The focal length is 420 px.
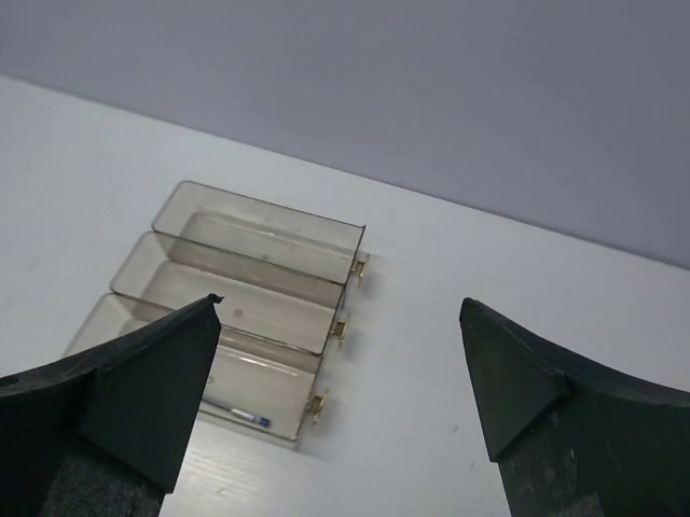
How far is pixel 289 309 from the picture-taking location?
483 millimetres

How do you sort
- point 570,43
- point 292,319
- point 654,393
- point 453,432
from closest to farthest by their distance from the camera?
1. point 654,393
2. point 570,43
3. point 453,432
4. point 292,319

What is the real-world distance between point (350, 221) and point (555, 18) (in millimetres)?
311

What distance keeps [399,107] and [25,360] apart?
1.584 feet

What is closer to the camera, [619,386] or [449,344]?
[619,386]

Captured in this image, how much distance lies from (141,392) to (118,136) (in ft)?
2.02

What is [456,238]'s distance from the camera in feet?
1.83

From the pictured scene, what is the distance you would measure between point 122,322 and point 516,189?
492 mm

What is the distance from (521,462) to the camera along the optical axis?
96 mm

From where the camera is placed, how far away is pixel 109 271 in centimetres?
48.9

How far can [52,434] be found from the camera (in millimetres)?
69

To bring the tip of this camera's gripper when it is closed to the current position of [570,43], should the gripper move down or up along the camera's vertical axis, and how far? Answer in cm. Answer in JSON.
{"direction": "up", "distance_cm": 21.2}

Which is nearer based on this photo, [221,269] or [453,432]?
[453,432]

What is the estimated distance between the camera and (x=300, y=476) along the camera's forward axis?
1.297 feet

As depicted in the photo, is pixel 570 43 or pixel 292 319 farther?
pixel 292 319

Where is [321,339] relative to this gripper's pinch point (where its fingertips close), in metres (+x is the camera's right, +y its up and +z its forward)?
(-0.030, -0.074, 0.319)

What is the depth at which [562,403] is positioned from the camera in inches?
3.04

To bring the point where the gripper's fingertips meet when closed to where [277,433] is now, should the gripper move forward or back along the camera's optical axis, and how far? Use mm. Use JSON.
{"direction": "forward", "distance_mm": 264}

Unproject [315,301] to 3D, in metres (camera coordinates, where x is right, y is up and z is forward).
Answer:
(-0.045, -0.052, 0.484)

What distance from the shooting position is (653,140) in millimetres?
433

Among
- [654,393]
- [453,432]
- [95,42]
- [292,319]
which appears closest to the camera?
[654,393]

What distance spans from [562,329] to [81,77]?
0.73m

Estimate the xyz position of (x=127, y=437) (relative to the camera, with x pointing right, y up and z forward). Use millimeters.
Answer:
(-50, -40, 91)

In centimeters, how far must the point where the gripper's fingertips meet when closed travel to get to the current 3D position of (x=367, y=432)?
31.5

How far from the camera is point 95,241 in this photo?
1.668 ft

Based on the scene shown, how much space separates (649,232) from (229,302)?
526mm

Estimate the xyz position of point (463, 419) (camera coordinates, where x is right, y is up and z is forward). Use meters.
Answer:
(0.112, -0.170, 0.436)
